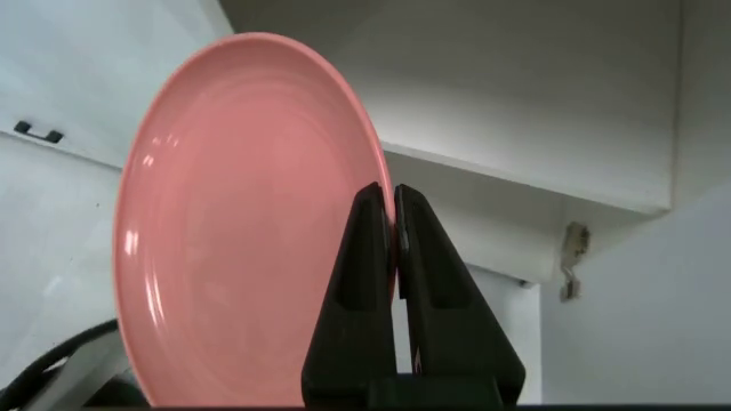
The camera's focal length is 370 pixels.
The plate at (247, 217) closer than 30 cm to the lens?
Yes.
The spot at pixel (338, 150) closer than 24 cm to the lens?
Yes.
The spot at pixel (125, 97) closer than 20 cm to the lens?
No.
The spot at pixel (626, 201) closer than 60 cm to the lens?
Yes.
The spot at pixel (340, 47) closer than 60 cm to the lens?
Yes.
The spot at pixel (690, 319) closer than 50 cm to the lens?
Yes.
